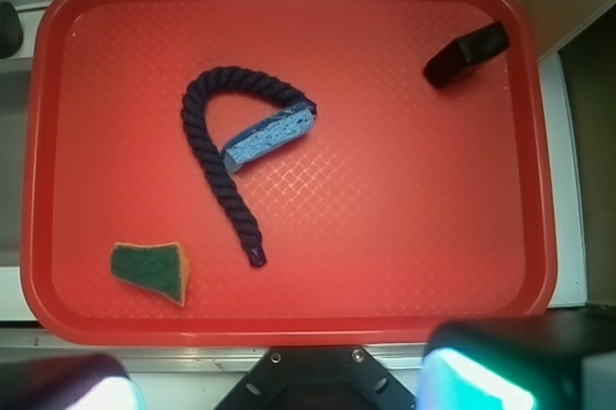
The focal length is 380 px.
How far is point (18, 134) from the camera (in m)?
0.299
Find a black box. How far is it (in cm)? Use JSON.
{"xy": [466, 54], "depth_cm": 25.9}
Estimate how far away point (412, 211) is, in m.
0.300
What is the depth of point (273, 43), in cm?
30.6
